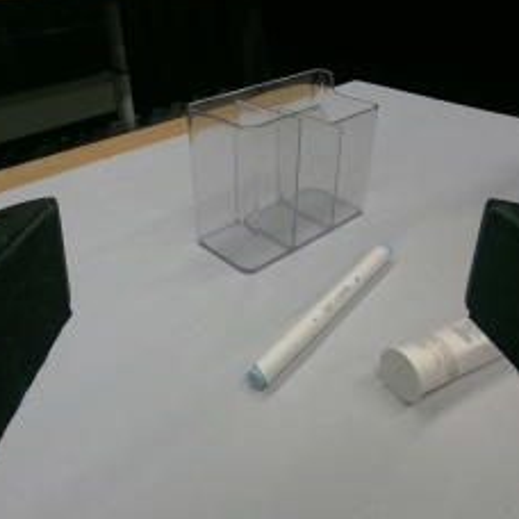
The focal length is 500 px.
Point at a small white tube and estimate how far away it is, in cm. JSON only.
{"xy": [438, 358], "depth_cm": 23.2}
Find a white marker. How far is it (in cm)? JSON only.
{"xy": [269, 365], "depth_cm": 24.9}
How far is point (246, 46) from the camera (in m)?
1.599
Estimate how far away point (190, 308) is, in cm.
30.5
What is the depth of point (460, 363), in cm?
23.8
